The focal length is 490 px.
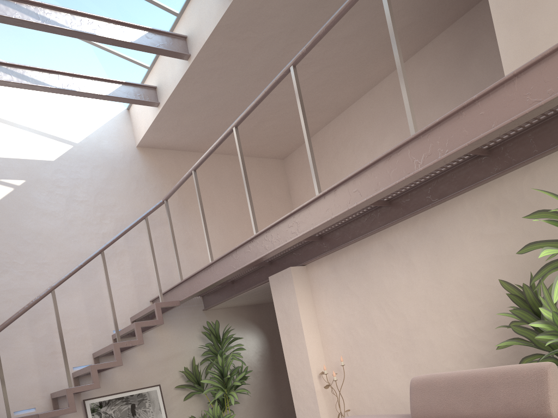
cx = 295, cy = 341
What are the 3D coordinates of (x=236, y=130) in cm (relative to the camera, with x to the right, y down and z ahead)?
(-49, -176, 413)

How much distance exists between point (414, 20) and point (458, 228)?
2.93 meters

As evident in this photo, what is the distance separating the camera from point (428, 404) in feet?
8.48

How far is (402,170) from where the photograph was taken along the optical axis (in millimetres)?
2788

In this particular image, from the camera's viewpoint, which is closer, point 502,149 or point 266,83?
point 502,149

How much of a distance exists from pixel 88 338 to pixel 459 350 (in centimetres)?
423

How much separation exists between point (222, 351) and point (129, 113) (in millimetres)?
3349

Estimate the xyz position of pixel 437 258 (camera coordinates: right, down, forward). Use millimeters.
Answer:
(1013, -588, 3536)

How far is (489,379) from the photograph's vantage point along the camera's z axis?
230 centimetres

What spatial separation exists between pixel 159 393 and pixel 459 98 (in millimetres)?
4726

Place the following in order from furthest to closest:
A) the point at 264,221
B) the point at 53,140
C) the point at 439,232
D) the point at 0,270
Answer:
the point at 264,221, the point at 53,140, the point at 0,270, the point at 439,232

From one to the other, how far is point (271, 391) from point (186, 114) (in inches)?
147

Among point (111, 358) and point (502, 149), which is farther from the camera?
point (111, 358)

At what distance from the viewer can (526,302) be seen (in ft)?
8.66

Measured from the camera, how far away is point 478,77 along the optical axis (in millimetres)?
5005

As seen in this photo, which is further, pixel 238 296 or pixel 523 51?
pixel 238 296

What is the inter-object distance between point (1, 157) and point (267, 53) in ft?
10.4

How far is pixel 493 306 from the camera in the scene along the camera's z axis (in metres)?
3.24

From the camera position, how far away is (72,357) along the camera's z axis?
562 centimetres

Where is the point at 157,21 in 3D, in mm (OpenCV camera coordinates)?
(-1411, -3256, 5030)

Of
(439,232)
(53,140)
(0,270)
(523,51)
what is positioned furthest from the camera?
(53,140)

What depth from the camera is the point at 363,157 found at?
6.41m

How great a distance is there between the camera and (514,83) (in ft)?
7.29
